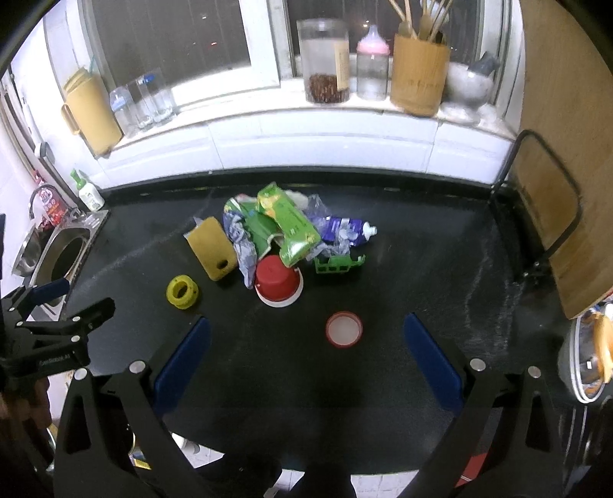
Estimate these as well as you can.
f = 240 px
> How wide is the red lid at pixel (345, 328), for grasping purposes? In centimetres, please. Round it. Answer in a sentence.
Measured across, the red lid at pixel (345, 328) comes to 5 cm.
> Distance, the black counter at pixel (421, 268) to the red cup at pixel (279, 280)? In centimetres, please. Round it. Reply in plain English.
Straight-line distance, the black counter at pixel (421, 268) to the red cup at pixel (279, 280): 23 cm.
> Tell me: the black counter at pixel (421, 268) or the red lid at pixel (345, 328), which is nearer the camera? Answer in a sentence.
Comparing the black counter at pixel (421, 268) with the red lid at pixel (345, 328), the nearer to the camera is the red lid.
